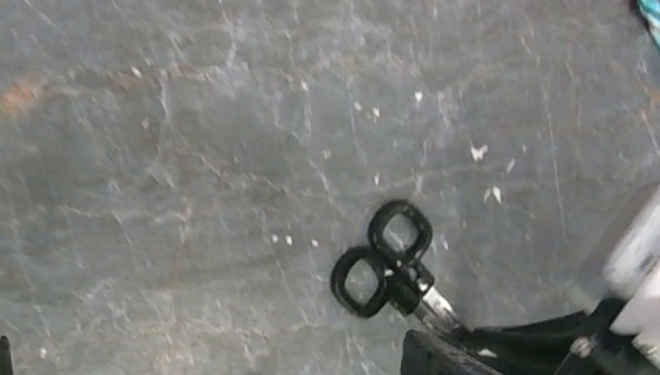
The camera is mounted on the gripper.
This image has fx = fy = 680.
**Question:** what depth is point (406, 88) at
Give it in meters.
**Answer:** 0.353 m

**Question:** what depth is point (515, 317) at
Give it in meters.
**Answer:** 0.384 m

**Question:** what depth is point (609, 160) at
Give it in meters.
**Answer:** 0.421 m

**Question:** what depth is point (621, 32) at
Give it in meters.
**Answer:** 0.427 m

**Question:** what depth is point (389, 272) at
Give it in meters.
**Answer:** 0.343 m

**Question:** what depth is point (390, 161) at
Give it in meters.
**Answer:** 0.346 m

